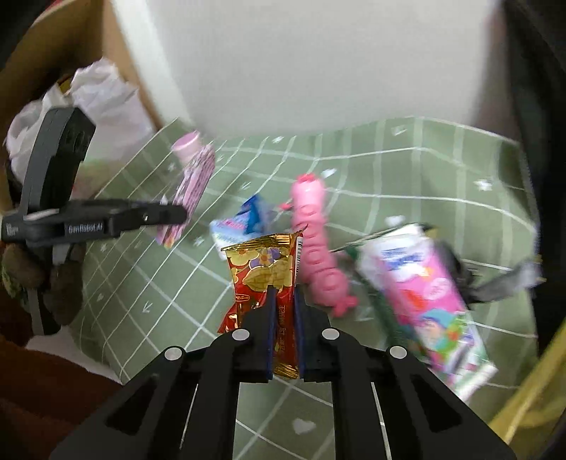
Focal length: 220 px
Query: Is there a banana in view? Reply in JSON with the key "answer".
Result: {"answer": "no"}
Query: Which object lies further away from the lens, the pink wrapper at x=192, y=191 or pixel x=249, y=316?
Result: The pink wrapper at x=192, y=191, by depth.
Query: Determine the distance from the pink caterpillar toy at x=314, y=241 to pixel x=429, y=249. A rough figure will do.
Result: I'd say 0.09 m.
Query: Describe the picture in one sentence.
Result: Black gripper fingers with pointed teeth reach over a green surface with pale crossing lines, where wrappers and a bumpy pink object are scattered, while another black gripper is visible at the left.
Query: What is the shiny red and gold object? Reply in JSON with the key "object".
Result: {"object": "wrapper"}
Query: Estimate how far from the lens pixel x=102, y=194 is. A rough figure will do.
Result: It's 0.28 m away.
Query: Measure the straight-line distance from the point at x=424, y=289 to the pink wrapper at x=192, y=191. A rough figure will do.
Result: I'd say 0.19 m.
